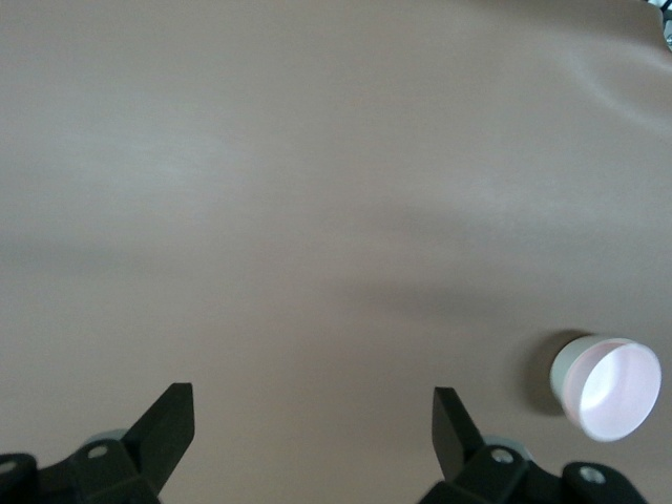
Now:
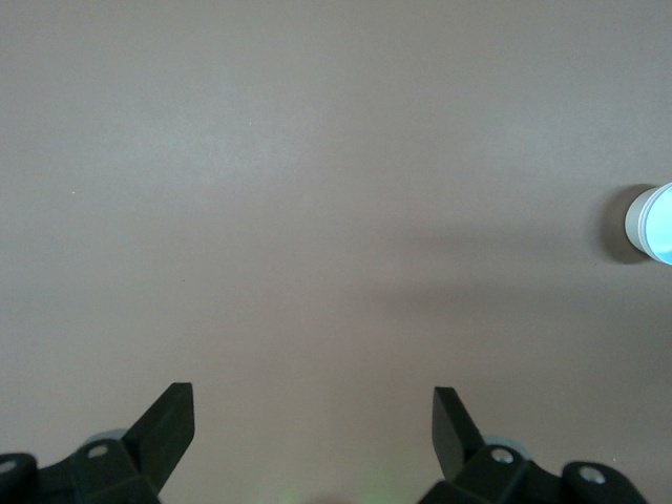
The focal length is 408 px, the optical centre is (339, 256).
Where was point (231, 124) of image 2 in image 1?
[83, 209]
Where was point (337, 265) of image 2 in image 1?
[208, 394]
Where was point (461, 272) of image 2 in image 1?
[360, 414]
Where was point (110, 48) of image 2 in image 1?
out of view
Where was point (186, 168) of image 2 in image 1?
[17, 258]
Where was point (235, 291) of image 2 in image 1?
[74, 415]
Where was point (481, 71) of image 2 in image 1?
[404, 183]
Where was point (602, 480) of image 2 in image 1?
on the gripper
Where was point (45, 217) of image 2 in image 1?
out of view
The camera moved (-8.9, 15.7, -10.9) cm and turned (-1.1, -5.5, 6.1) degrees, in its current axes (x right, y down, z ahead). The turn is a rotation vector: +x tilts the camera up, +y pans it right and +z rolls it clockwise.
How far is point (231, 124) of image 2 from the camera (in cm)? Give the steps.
In image 1: (83, 209)
Lens distortion: small
Without the rotation = (83, 209) rotated by (1.1, 5.5, -6.1) degrees = (131, 228)
Disparity in y = 228 - 124 = 104 px
Pixels from centre = 228 - 256 = -28 px
Depth = (focal length × move down - pixels from centre × move ahead) / disparity = (408 × 15.7 - (-28) × (-10.9)) / 104 = (6405.6 - 305.2) / 104 = 6100.4 / 104 = 58.7 cm
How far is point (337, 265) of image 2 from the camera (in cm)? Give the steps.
In image 1: (208, 394)
Lens distortion: small
Without the rotation = (208, 394) rotated by (1.1, 5.5, -6.1) degrees = (265, 393)
Disparity in y = 393 - 265 = 128 px
Pixels from centre = 393 - 256 = 137 px
Depth = (focal length × move down - pixels from centre × move ahead) / disparity = (408 × 15.7 - 137 × (-10.9)) / 128 = (6405.6 - (-1493.3)) / 128 = 7898.9 / 128 = 61.7 cm
